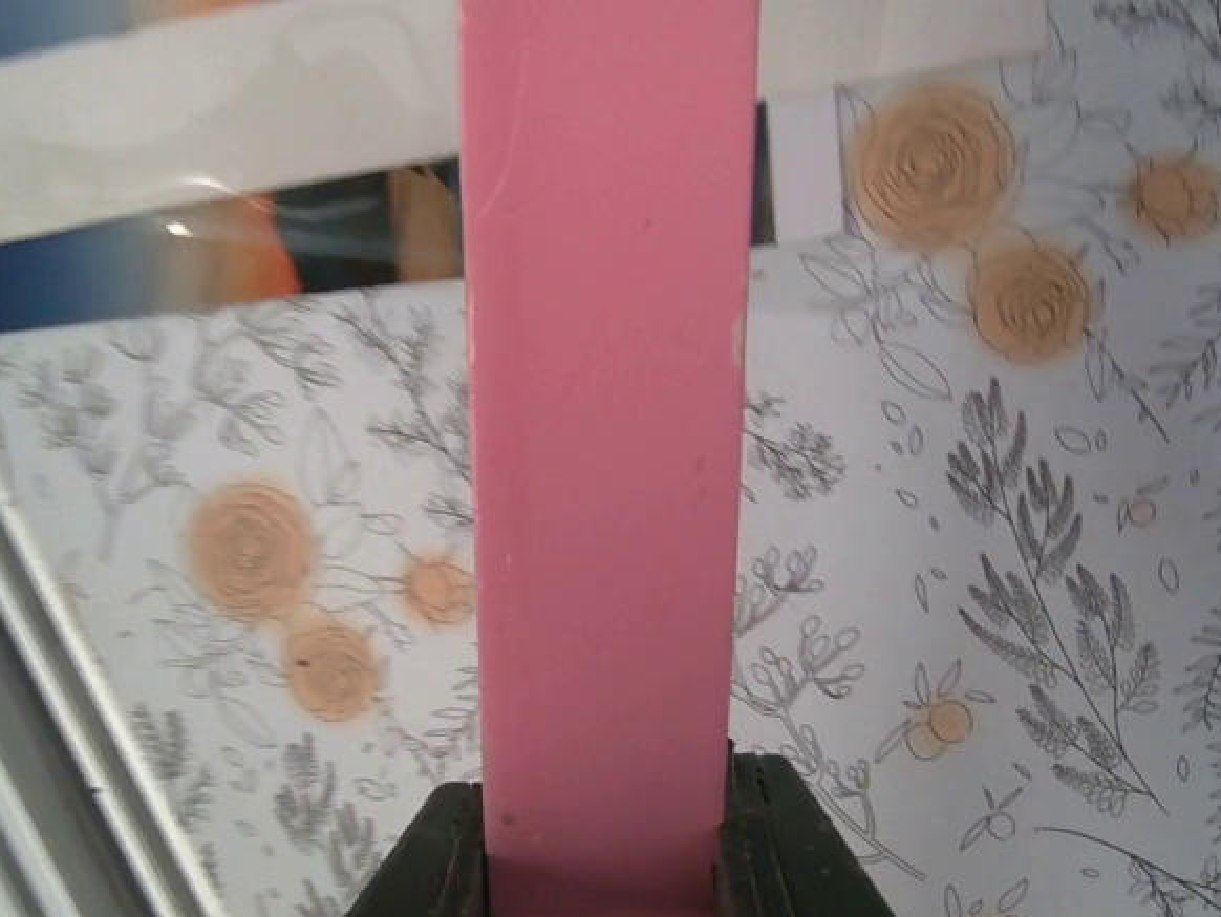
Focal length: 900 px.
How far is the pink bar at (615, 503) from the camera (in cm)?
7.6
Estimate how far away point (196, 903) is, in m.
0.263
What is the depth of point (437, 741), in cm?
24.7
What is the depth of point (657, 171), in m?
0.070
